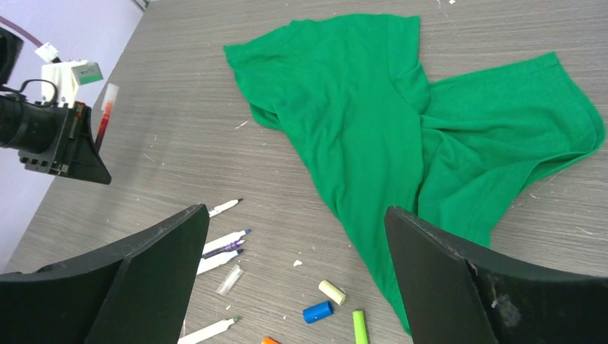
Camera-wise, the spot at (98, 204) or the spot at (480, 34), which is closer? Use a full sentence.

Of the two, the spot at (98, 204) and the spot at (480, 34), the one nearest the camera is the spot at (480, 34).

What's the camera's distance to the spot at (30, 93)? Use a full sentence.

By my estimate, the spot at (30, 93) is 24.2 inches from the camera.

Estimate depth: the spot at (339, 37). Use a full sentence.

The z-distance from the camera to the spot at (339, 37) is 18.4 inches.

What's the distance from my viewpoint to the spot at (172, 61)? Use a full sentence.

The distance between the lens and the spot at (172, 61) is 25.0 inches.

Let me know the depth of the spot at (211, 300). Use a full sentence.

The spot at (211, 300) sits 15.7 inches from the camera.

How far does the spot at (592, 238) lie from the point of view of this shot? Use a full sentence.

From the viewpoint of this photo, the spot at (592, 238) is 11.0 inches away.

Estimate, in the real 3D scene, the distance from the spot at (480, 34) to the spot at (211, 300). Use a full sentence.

The distance separating the spot at (480, 34) and the spot at (211, 300) is roughly 19.3 inches.

